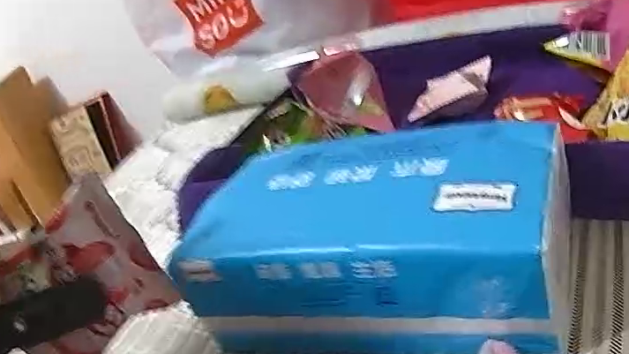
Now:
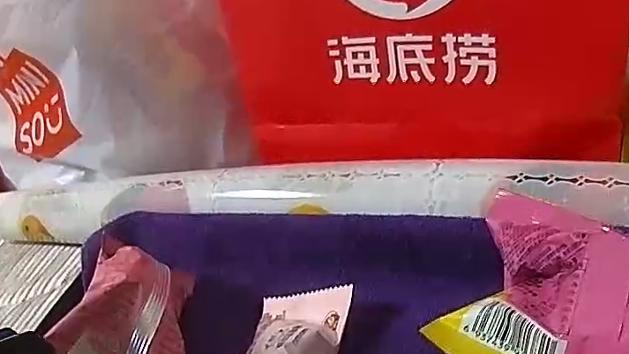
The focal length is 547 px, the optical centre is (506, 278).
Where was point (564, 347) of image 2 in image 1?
[612, 40]
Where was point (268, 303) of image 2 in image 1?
[431, 83]
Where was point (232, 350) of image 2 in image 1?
[410, 106]
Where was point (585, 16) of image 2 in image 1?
out of view
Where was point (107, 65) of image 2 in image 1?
out of view
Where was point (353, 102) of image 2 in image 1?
out of view
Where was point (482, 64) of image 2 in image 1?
out of view
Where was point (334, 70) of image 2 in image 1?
out of view
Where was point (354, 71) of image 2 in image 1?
out of view
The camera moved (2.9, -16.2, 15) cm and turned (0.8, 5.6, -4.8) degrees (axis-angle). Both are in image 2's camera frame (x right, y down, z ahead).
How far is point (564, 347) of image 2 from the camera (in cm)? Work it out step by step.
In image 1: (612, 40)
Lens distortion: too large to triangulate
Depth by eye: about 17.1 cm
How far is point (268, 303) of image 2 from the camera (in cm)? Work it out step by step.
In image 1: (431, 83)
Lens distortion: too large to triangulate
Depth by eye: about 24.1 cm
